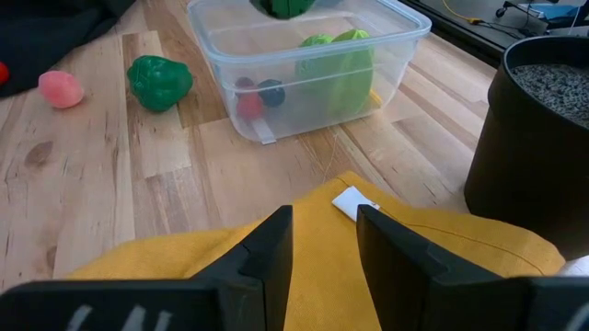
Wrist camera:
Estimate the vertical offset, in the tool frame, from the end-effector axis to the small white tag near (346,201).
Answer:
The TCP, moving up or down in gripper coordinates to center on the small white tag near (346,201), needs to go 3 centimeters down.
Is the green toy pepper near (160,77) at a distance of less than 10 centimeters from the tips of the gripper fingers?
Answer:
Nope
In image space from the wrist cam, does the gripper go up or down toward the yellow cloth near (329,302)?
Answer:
In the wrist camera frame, the gripper points at the yellow cloth near (329,302) by going down.
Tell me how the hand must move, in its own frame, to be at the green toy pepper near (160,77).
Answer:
The hand-frame displacement from the fingertips to the green toy pepper near (160,77) is 13 centimeters to the left, 4 centimeters up and 17 centimeters forward.
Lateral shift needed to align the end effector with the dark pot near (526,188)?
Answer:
Relative to the jaws, the side-to-side position of the dark pot near (526,188) is 11 centimeters to the right.
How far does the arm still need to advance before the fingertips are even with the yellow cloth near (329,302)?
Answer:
The approach depth from the fingertips to the yellow cloth near (329,302) is about 3 centimeters.
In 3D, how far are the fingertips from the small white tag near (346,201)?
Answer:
The gap from the gripper tips to the small white tag near (346,201) is around 9 centimeters.
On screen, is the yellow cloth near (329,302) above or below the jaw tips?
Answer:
In the picture, the yellow cloth near (329,302) is below the jaw tips.
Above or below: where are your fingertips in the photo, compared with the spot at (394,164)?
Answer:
The fingertips appear below the spot at (394,164) in the photo.
